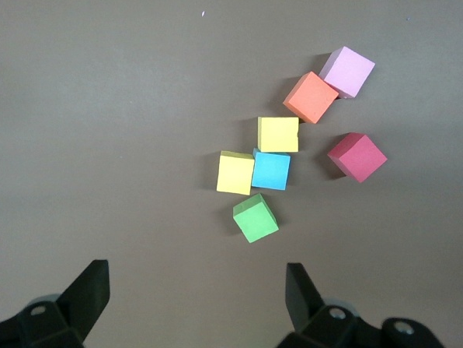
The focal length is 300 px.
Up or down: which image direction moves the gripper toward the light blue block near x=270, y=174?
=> up
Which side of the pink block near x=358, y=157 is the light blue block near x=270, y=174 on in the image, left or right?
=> left
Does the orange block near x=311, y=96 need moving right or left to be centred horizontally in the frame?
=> left
